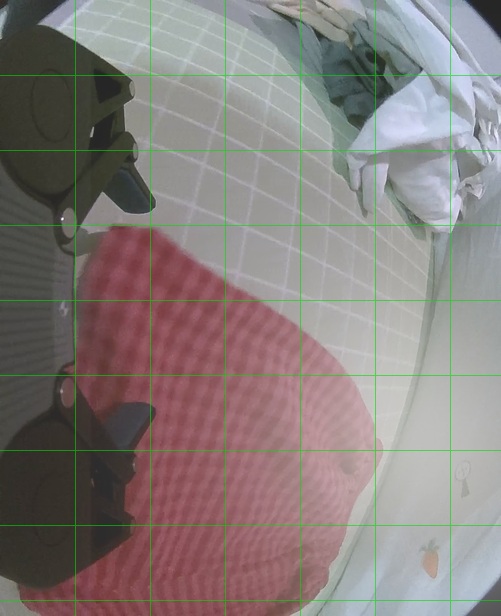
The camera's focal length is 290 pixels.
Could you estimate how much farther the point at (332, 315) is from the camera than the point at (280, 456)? Around 46 millimeters, I think.
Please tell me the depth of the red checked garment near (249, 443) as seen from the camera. Roughly 216 millimeters.
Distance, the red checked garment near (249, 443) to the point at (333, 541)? Close to 219 millimeters.
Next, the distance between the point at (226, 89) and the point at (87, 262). Roughly 208 millimeters in a straight line.
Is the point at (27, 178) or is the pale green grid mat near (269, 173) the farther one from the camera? The pale green grid mat near (269, 173) lies farther out.
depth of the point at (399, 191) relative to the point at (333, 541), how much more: By about 86 millimeters.
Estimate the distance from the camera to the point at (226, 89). Maybe 221 millimeters.
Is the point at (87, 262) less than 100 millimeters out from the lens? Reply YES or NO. NO
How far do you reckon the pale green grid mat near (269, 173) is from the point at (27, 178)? Estimated: 230 millimeters.
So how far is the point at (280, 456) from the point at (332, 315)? The distance is about 142 millimeters.
